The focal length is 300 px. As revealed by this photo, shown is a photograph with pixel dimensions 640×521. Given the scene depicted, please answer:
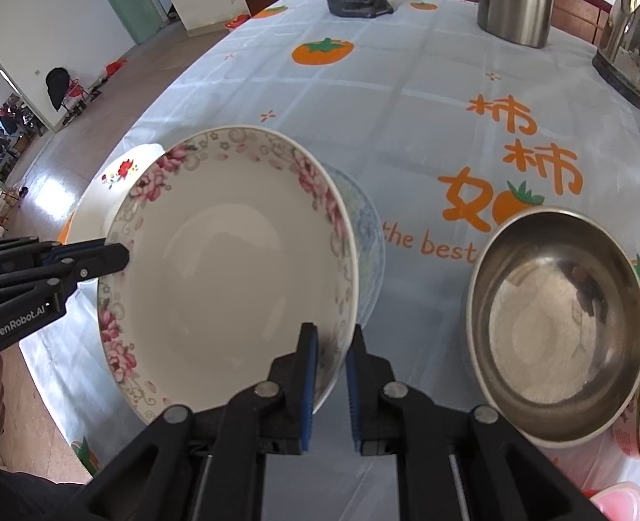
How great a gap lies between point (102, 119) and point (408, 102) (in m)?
3.793

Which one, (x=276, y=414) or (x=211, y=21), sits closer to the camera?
(x=276, y=414)

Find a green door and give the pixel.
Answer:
(130, 2)

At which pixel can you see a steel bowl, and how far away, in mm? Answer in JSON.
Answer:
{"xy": [555, 329], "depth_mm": 133}

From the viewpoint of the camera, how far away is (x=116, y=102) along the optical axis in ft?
8.474

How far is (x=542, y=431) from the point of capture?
0.315 feet

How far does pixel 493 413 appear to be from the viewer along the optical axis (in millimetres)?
62

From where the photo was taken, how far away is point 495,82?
259mm

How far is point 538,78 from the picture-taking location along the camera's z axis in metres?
0.253

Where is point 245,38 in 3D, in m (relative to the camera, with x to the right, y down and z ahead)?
(-0.147, -0.424, 0.439)

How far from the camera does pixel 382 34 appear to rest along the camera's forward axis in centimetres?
34.6

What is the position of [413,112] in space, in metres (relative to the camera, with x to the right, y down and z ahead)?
(0.092, -0.147, 0.257)

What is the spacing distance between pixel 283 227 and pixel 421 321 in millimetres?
105

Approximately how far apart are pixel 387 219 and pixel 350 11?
0.441 metres

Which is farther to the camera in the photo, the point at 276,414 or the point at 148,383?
the point at 148,383

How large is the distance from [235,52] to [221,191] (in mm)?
416

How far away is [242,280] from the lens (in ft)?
0.513

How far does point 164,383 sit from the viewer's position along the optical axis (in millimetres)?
149
